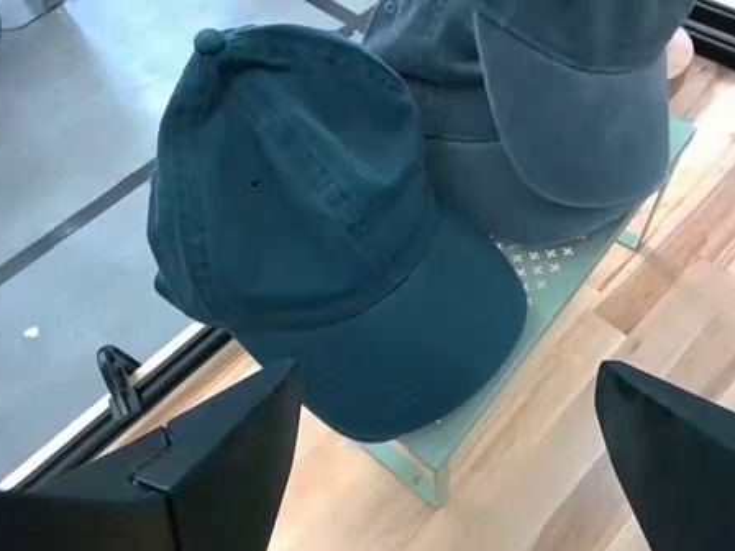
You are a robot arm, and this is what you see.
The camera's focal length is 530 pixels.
hand lateral shift for the grey hat at pixel (547, 195)	8.3 centimeters right
the top button at pixel (210, 41) side relative to gripper (left/right)	left
end effector tip to the denim hat at pixel (317, 256) distance	17.2 centimeters
